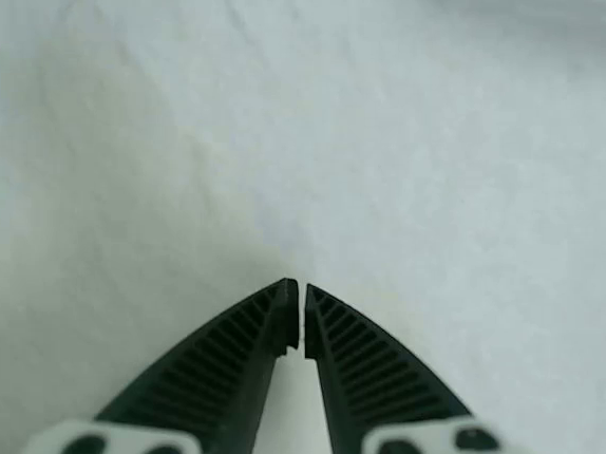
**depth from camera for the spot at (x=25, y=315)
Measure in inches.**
Maybe 5.6 in.

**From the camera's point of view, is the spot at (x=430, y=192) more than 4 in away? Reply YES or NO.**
YES

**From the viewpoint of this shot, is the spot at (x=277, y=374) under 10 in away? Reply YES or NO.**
YES

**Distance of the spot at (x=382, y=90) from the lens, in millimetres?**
Close to 147 mm.

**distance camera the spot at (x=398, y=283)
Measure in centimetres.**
Roughly 13.9 cm.

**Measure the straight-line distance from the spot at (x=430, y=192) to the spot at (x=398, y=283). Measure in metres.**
I'd say 0.029 m.

